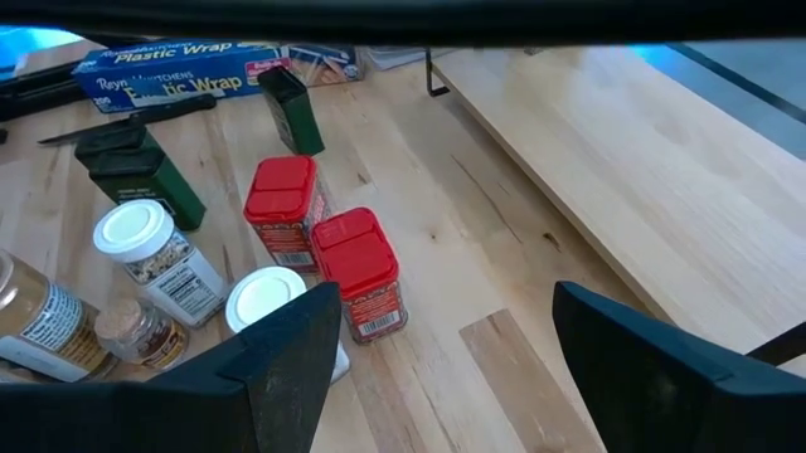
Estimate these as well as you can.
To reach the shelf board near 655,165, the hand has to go right.
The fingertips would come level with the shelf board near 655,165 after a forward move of 24.8 cm.
